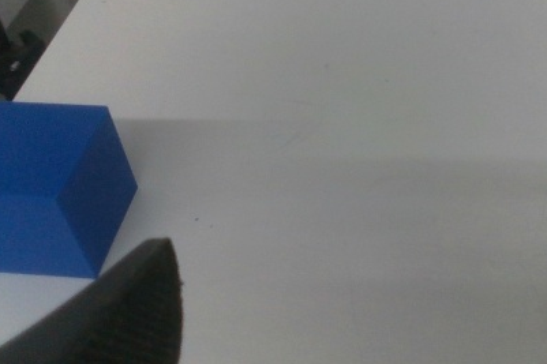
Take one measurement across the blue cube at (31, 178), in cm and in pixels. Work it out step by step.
True size ≈ 6.6 cm
Endpoints: (26, 273), (36, 103)
Size in the image = sqrt((36 - 26)^2 + (273 - 103)^2) = 170 px
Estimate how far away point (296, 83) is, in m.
0.331
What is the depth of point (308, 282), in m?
0.235
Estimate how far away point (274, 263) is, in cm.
24.2
